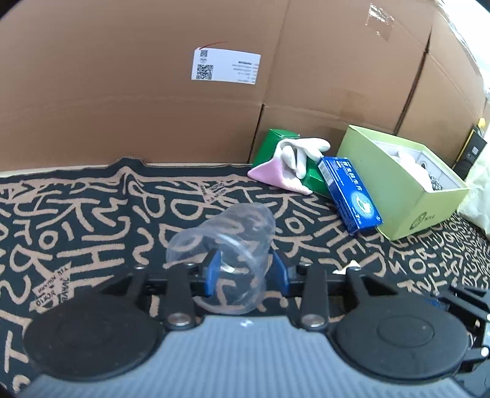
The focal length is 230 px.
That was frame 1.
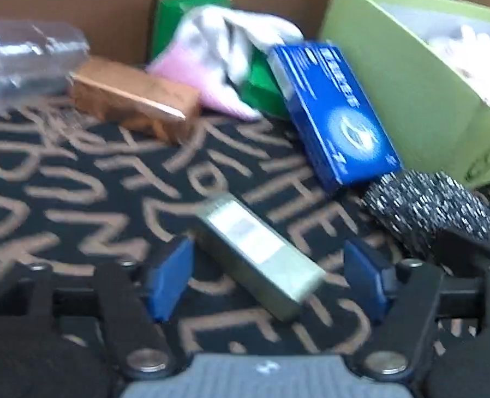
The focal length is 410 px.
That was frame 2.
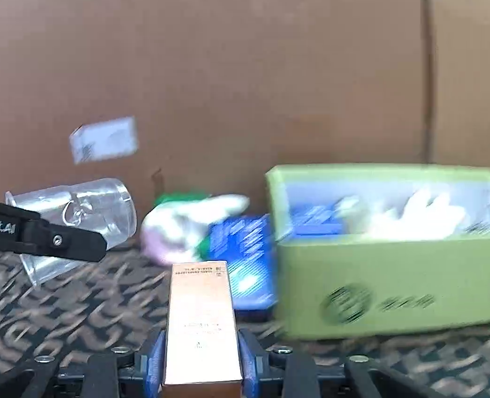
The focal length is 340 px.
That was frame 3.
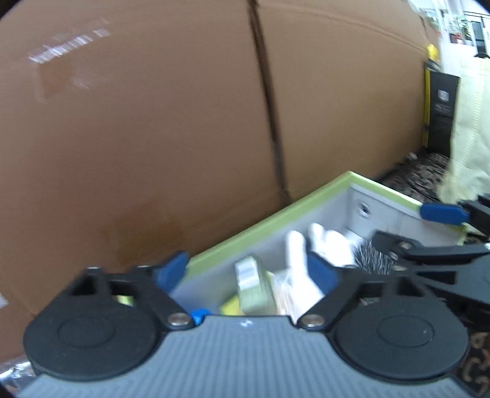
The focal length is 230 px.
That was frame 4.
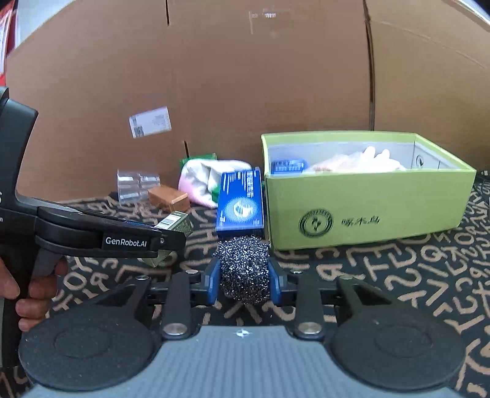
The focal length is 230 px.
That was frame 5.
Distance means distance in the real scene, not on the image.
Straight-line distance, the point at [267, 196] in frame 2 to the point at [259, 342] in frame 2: 88 mm.
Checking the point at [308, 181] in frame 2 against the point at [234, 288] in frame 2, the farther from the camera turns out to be the point at [308, 181] in frame 2.
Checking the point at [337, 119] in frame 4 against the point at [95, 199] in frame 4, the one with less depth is the point at [95, 199] in frame 4.
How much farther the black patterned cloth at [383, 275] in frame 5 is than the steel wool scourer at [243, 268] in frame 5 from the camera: 55 mm.
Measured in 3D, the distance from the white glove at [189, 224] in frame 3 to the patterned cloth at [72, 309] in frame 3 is 152 mm.
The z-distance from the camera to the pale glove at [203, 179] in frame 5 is 344 mm.
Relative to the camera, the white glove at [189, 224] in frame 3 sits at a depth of 374 mm.
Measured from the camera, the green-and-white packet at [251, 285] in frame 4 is 160 mm away.
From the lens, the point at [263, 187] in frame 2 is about 233 mm away.
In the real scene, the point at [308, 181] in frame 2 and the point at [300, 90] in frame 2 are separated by 57 mm, point to point.
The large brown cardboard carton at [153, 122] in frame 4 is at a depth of 160 mm.
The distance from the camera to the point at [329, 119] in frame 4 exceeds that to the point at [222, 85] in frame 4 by 78 mm.
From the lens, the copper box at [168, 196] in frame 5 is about 333 mm away.
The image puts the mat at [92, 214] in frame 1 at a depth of 184 mm.
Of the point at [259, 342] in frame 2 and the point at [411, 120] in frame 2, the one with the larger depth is the point at [411, 120] in frame 2.
